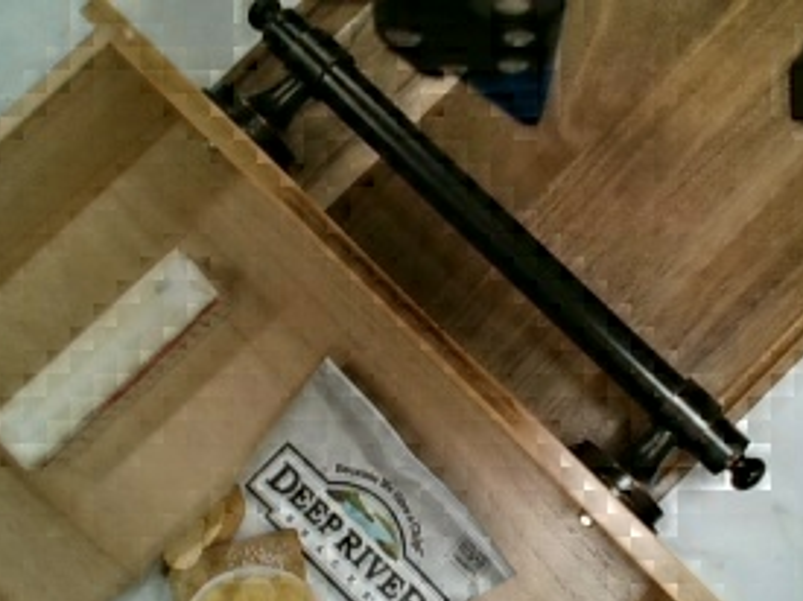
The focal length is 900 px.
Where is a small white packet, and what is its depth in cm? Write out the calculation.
Pixel: (100, 360)
Opposite edges: (7, 449), (197, 267)
Span in pixels = √((197 − 7)² + (449 − 267)²) = 263 px
True span ≈ 11.4 cm
Depth = focal length × true span / span in pixels = 900 × 11.4 / 263 = 39.0 cm
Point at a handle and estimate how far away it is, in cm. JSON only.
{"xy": [515, 249], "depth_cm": 38.3}
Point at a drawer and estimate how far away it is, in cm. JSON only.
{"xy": [33, 234], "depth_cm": 43.3}
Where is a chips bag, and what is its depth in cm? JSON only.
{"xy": [343, 567], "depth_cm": 38.8}
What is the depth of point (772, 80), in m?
0.462
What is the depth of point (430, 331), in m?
0.360
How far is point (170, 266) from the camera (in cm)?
40.8
